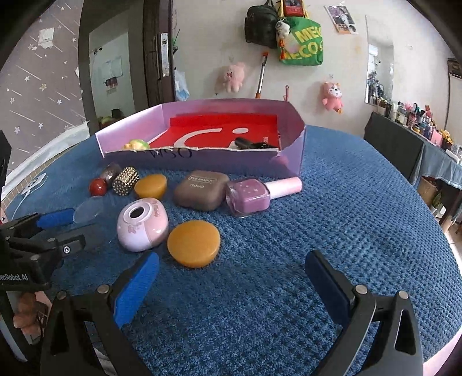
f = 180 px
What's the brown compact's width? Report lengths in m. Tell me briefly.
Something like 0.048m.

Can you measure the pink nail polish at (254,194) to the brown compact at (201,189)? Report lengths in m. Tell me briefly.
0.049m or so.

